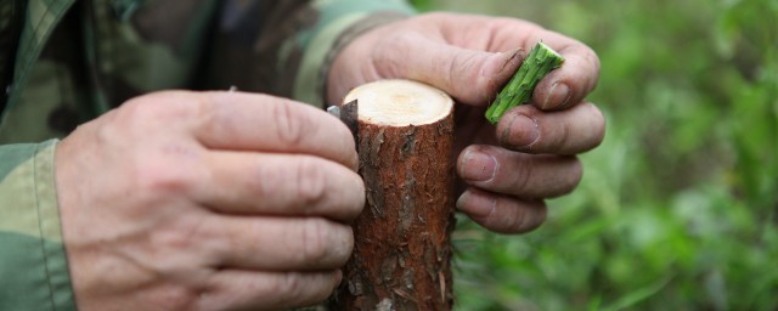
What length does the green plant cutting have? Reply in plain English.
It measures roughly 40 millimeters.
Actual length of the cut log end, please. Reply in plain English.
It measures roughly 46 millimeters.
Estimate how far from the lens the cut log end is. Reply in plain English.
Its depth is about 524 millimeters.
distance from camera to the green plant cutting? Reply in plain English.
The camera is 506 millimeters from the green plant cutting.
